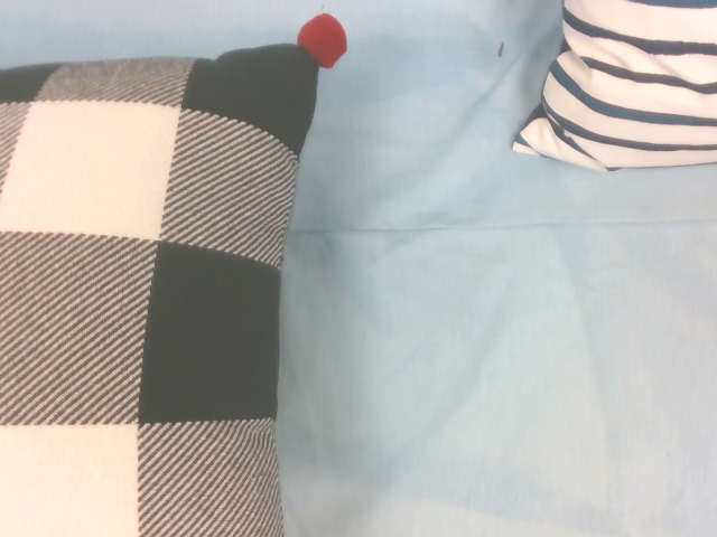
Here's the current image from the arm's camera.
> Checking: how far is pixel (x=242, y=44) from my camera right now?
Pixel (x=242, y=44) sits about 18.1 in away.
